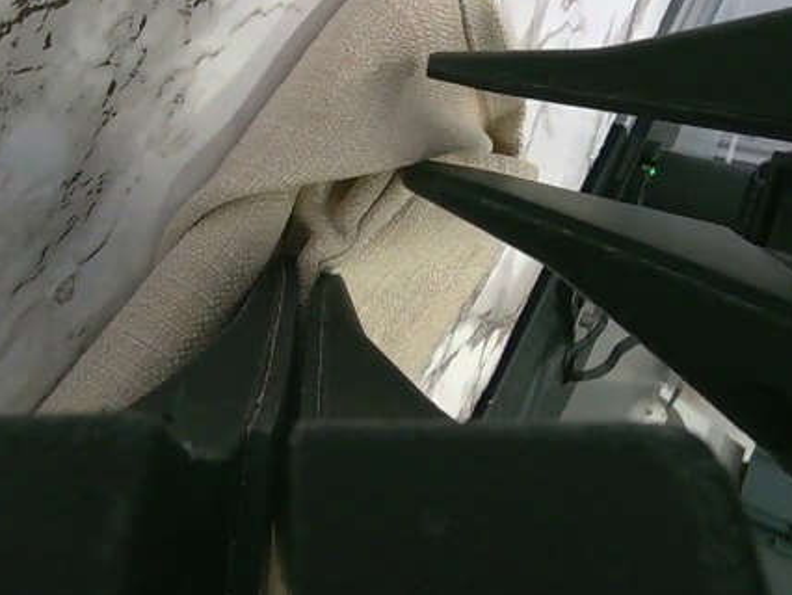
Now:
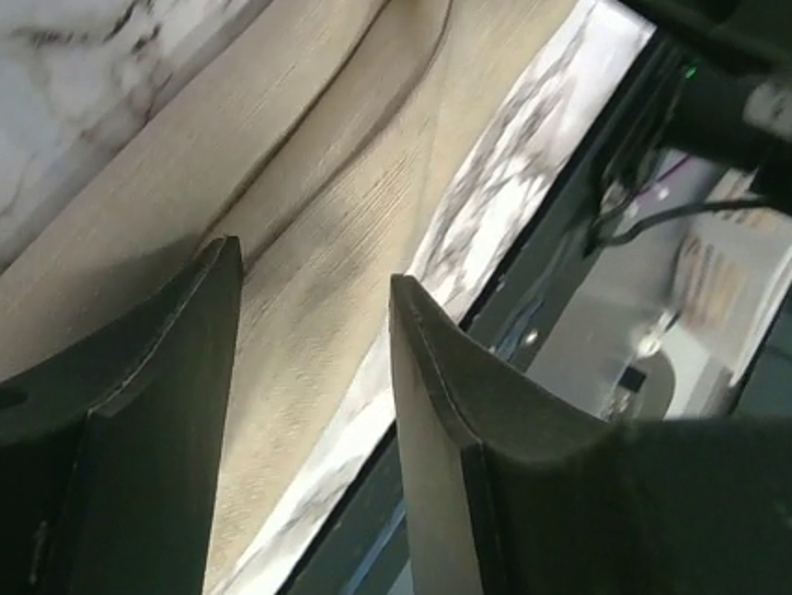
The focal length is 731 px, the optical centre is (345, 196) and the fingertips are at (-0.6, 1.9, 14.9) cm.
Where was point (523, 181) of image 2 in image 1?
[477, 342]
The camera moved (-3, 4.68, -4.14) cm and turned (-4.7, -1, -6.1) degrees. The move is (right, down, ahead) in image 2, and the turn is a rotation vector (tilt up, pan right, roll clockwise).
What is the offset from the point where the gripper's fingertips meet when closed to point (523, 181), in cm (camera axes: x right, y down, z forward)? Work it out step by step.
Same point in image 1: (477, 342)
Lens distortion: small
Corrected for the turn = (477, 342) rotated by (4.7, 1, 6.1) degrees = (475, 295)
Disparity in y = 295 − 181 = 114 px
Pixels from centre = 295 − 196 = 99 px
Depth = (focal length × move down − pixels from centre × move ahead) ÷ disparity = (731 × 4.68 − 99 × (-4.14)) ÷ 114 = (3421.08 − (-409.86)) ÷ 114 = 3830.94 ÷ 114 = 33.6 cm
Right of the camera = (x − centre x) × depth ÷ focal length = (523 − 345) × 33.6 ÷ 731 = 8.2 cm
Down from the camera = (y − centre y) × depth ÷ focal length = (181 − 196) × 33.6 ÷ 731 = -0.7 cm
Offset = (right, down, depth) − fingertips = (8.2, -0.7, 33.6) − (-0.6, 1.9, 14.9) = (8.8, -2.6, 18.7) cm
Between the fingers? no
